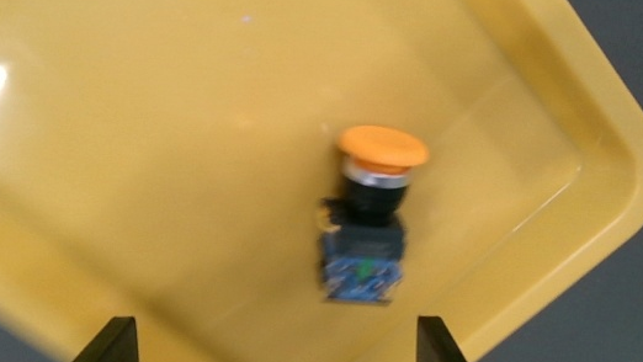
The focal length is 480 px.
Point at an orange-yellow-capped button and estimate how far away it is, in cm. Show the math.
Pixel: (384, 150)
Endpoints: (338, 143), (427, 156)
Size in the image = √((427 − 338)² + (156 − 143)²) = 90 px
Physical size ≈ 4.0 cm
Depth = focal length × physical size / size in the image = 480 × 4.0 / 90 = 21.3 cm
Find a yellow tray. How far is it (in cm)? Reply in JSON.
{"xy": [190, 27], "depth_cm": 21.0}
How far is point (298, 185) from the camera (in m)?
0.239
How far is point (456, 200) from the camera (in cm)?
25.0
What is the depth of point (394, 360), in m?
0.264
